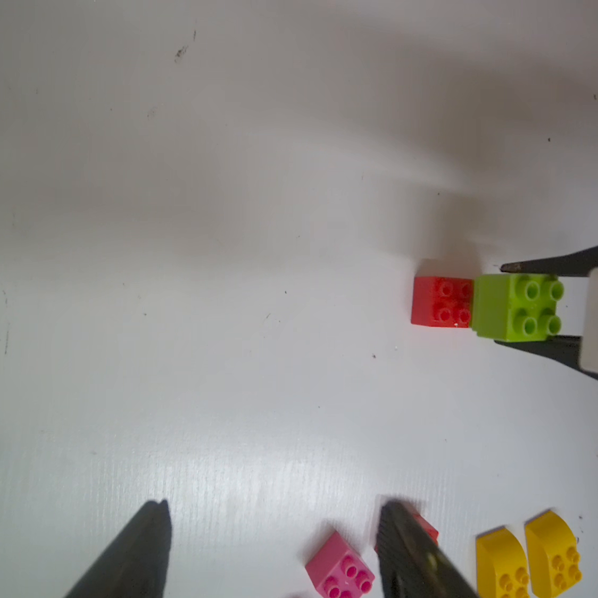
1. Pulling the small red plastic brick located at 441,302 to centre it in the picture: is the leading edge its left or right side?
left
2. Reading the image line by line, starting at the top like a page of text, which of the green brick located at 515,300 or the yellow brick located at 501,557 comes later?
the yellow brick
3. Would you be wrong to say the small red plastic brick located at 441,302 is in neither the centre nor the right of the picture?
yes
4. Suppose someone pokes the yellow brick located at 501,557 so it slides left in the picture; does it go toward the centre or away from the centre of the frame?
toward the centre
